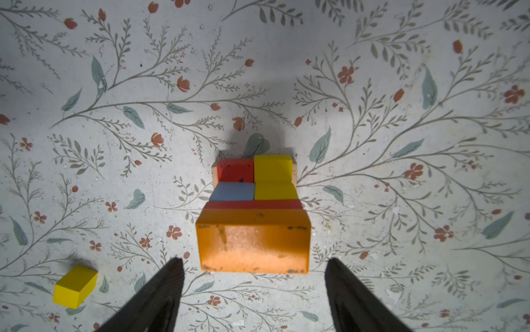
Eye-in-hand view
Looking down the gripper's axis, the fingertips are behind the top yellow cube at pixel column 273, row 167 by 0.07 m.
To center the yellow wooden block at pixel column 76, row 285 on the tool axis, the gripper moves 0.19 m left and 0.11 m down.
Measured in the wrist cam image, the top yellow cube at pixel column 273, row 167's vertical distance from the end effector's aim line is 0.02 m up.
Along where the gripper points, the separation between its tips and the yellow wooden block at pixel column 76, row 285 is 0.06 m.
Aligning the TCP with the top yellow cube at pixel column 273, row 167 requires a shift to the right.
